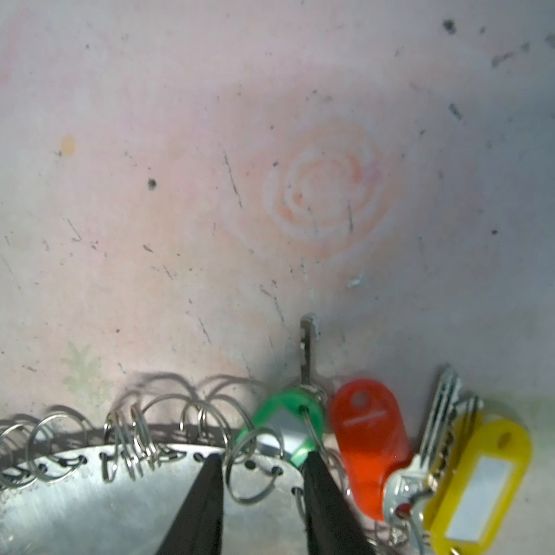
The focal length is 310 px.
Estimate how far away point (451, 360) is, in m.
0.098
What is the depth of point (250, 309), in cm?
10.6
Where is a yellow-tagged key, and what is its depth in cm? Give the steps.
Position in the image: (469, 505)
Edge pixels: (445, 477), (511, 500)
Apparent size = sqrt((511 - 445)^2 + (500 - 477)^2) = 70 px
Real size ≈ 2.1 cm
Depth = focal length * real size / apparent size = 310 * 2.1 / 70 = 9.3 cm
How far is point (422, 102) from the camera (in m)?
0.088
